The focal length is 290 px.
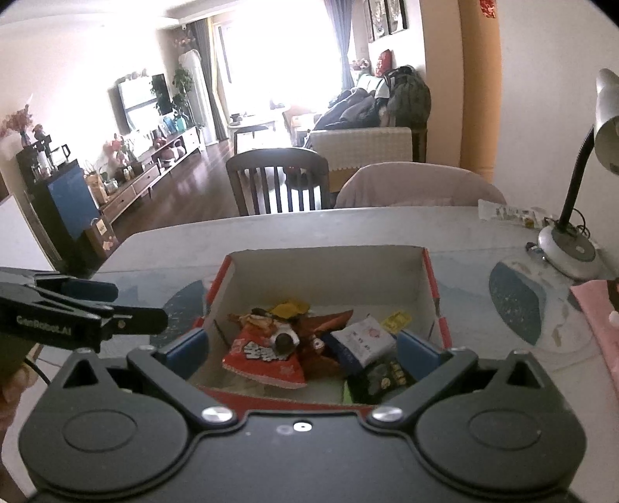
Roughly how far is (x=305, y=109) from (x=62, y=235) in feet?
12.03

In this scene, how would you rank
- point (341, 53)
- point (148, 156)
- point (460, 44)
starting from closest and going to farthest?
point (460, 44) < point (148, 156) < point (341, 53)

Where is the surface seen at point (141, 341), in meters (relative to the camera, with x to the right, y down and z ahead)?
(-0.290, 0.153, 0.419)

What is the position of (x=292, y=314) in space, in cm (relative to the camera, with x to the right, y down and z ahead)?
(-2.3, 8.7, 39.3)

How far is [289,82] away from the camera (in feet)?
13.65

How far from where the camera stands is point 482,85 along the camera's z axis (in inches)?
64.56

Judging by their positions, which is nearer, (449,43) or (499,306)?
(499,306)

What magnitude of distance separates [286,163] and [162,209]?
2.25m

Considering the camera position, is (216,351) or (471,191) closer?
(216,351)

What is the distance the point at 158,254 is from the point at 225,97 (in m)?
4.67

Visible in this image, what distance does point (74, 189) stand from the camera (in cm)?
178.2

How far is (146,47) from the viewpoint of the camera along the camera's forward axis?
114.23 inches

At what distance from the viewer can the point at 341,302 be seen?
43.4cm

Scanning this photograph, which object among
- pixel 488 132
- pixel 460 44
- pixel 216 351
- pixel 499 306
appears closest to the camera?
pixel 216 351

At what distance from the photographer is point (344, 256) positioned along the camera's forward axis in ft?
1.27

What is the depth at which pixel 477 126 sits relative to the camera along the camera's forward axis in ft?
6.07

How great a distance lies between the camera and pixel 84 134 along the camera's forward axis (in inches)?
85.16

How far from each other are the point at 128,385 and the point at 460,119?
2.30 m

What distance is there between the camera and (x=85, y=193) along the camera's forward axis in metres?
1.92

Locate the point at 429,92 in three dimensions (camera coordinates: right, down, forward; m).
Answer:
(0.836, -1.118, 1.672)

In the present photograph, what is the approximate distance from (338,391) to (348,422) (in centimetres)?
30.0

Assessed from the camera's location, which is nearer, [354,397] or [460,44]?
[354,397]

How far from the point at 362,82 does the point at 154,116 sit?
3036mm
